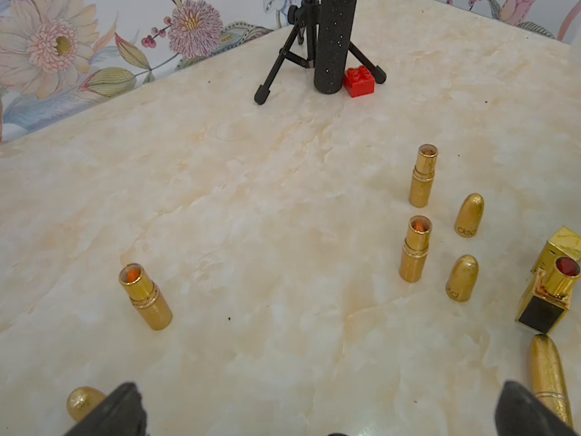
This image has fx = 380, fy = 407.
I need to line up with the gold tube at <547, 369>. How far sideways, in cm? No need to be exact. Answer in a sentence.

The left/right gap between the gripper fingers and the gold tube at <547, 369> measures 14 cm right.

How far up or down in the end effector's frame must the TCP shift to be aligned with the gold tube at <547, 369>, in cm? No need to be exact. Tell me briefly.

It's 11 cm down in the gripper's frame.

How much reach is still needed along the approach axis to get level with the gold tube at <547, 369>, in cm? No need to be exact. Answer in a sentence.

Projected onto the approach axis, the distance from the fingertips to the gold tube at <547, 369> comes to 10 cm.

